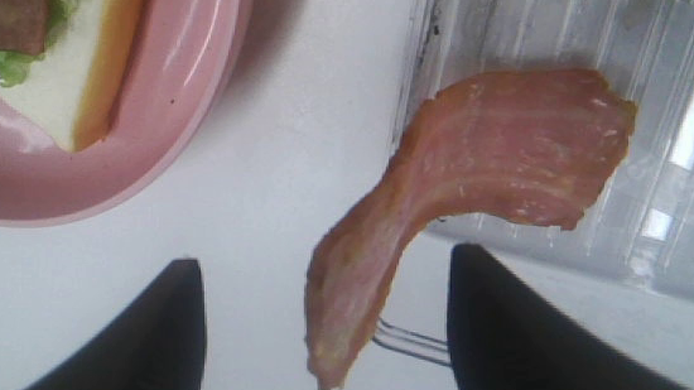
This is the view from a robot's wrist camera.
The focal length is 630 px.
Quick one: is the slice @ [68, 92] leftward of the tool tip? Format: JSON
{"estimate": true}

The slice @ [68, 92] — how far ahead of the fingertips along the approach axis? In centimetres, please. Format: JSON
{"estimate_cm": 9.5}

